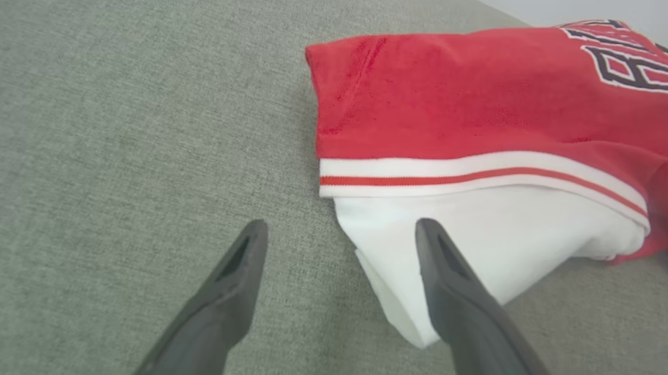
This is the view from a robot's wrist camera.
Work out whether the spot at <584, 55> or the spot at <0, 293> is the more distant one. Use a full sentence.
Comparing the spot at <0, 293> and the spot at <584, 55>, the more distant object is the spot at <584, 55>.
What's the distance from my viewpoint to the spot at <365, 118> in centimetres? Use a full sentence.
The spot at <365, 118> is at a depth of 16 centimeters.
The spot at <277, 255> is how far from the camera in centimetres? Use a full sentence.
The spot at <277, 255> lies at roughly 14 centimeters from the camera.
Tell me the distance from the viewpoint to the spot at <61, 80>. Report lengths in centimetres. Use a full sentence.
The distance between the lens and the spot at <61, 80> is 15 centimeters.
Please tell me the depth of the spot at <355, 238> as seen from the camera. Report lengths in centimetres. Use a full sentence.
The camera sees the spot at <355, 238> at a depth of 15 centimeters.
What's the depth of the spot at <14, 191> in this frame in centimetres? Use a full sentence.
Seen from the camera, the spot at <14, 191> lies at a depth of 12 centimeters.
